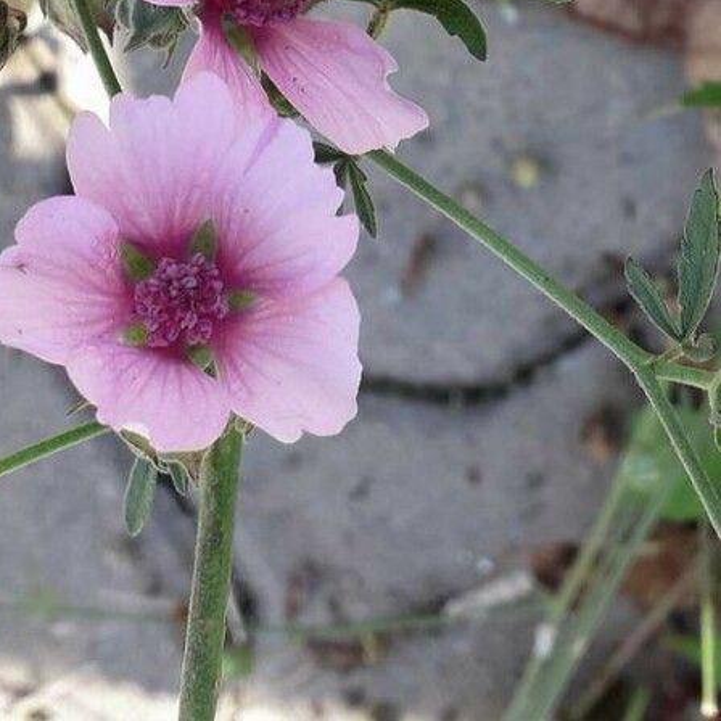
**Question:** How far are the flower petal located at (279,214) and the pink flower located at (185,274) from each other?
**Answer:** around 0.7 inches

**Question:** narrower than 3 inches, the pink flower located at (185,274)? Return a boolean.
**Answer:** true

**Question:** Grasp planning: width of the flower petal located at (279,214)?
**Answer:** around 0.8 inches

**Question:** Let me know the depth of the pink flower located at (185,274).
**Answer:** around 10.0 inches

